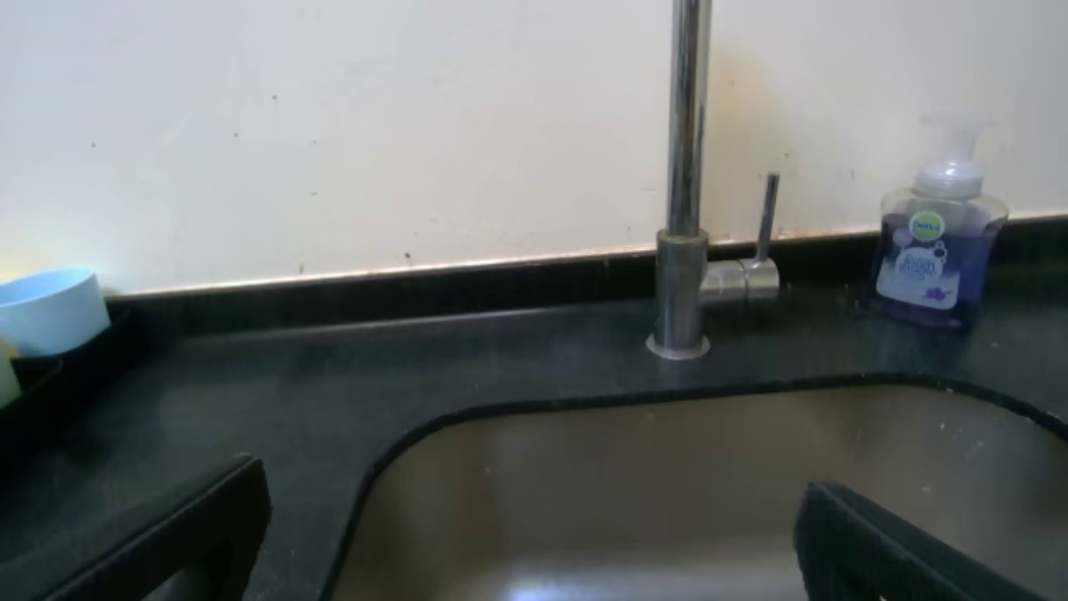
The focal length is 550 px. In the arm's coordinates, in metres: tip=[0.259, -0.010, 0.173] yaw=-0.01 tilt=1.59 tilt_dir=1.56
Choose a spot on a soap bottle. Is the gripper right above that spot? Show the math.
Soap bottle: pixel (940, 239)
Spot straight below the gripper: below the picture
Offset right in the picture ≈ 0.285 m
Offset up in the picture ≈ 0.311 m
Picture right, in the arm's axes = (cos(yaw), sin(yaw)) = (cos(-0.01), sin(-0.01)) = (1.000, -0.010)
Picture up, in the arm's axes = (-sin(yaw), cos(yaw)) = (0.010, 1.000)
Move = offset right · picture right + offset up · picture up = 0.285 · (1.000, -0.010) + 0.311 · (0.010, 1.000) = (0.288, 0.308) m
Goal = tip + move = (0.259, -0.010) + (0.288, 0.308) = (0.547, 0.298) m
Length of the move = √(0.288² + 0.308²) = 0.422 m
Lined up (within 0.02 m)? 0.422 ≥ 0.02, so no
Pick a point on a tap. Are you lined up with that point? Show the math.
Tap: pixel (683, 184)
Spot straight below the gripper: below the picture
Offset right in the picture ≈ 0.093 m
Offset up in the picture ≈ 0.293 m
Picture right, in the arm's axes = (cos(yaw), sin(yaw)) = (cos(-0.01), sin(-0.01)) = (1.000, -0.010)
Picture up, in the arm's axes = (-sin(yaw), cos(yaw)) = (0.010, 1.000)
Move = offset right · picture right + offset up · picture up = 0.093 · (1.000, -0.010) + 0.293 · (0.010, 1.000) = (0.096, 0.292) m
Goal = tip + move = (0.259, -0.010) + (0.096, 0.292) = (0.355, 0.282) m
Length of the move = √(0.096² + 0.292²) = 0.307 m
Lined up (within 0.02 m)? 0.307 ≥ 0.02, so no
